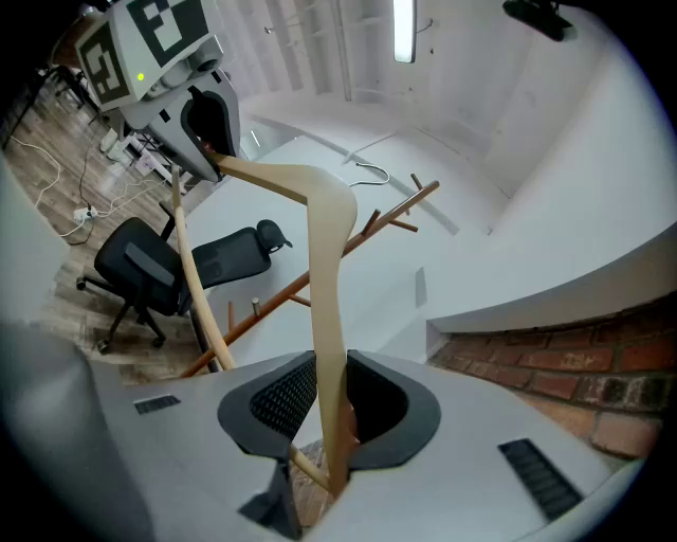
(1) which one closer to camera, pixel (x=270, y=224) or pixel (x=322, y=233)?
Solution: pixel (x=322, y=233)
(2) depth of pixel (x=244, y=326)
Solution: 15.6 in
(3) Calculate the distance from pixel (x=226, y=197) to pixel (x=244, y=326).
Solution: 69.3 in
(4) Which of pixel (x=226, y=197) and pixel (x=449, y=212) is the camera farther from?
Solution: pixel (x=226, y=197)
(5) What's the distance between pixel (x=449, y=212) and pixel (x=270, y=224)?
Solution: 51.5 in
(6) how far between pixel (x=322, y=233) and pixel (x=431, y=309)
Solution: 32.8 in
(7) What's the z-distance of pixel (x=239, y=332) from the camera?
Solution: 15.5 in
